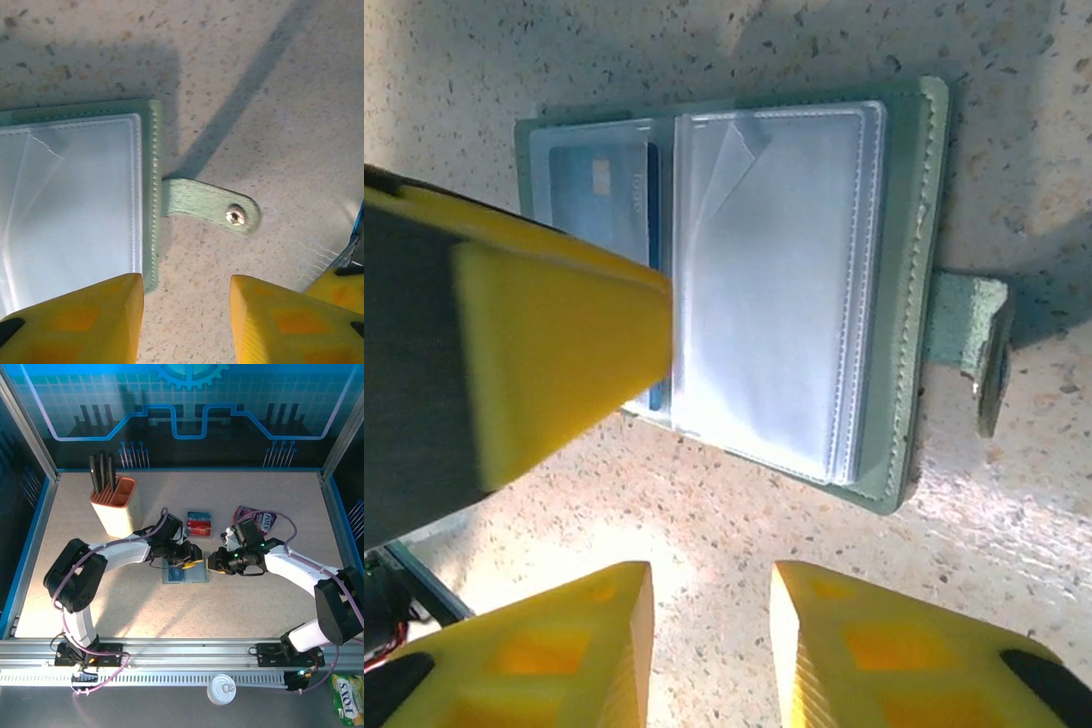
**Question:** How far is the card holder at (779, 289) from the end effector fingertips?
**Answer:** About 88 mm.

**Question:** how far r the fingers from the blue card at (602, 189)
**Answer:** I'd put it at 141 mm.

